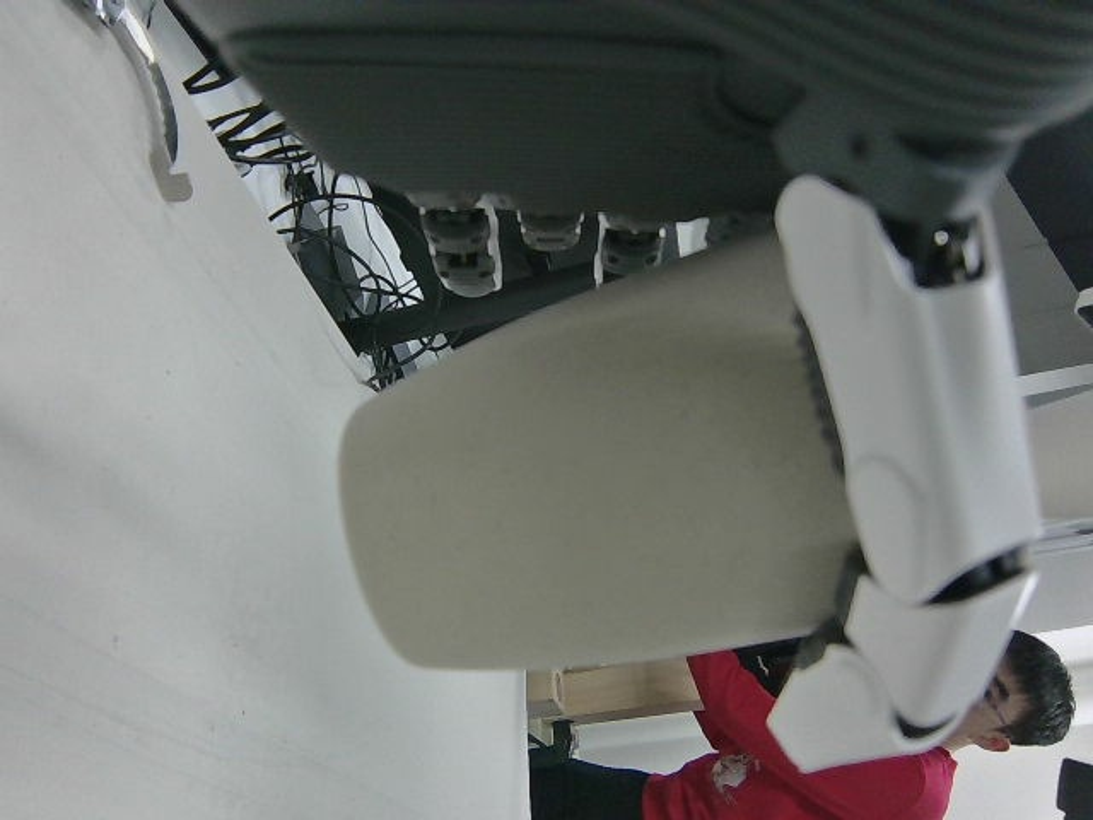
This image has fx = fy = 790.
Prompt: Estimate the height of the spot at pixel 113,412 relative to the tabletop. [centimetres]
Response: about 0.0 cm

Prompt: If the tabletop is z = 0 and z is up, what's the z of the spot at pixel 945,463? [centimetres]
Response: about 30.2 cm

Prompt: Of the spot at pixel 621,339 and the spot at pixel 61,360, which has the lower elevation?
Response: the spot at pixel 61,360

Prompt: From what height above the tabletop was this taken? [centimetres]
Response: about 27.5 cm

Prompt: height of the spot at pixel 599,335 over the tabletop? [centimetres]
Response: about 27.0 cm

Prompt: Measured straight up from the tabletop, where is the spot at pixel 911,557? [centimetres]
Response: about 29.9 cm

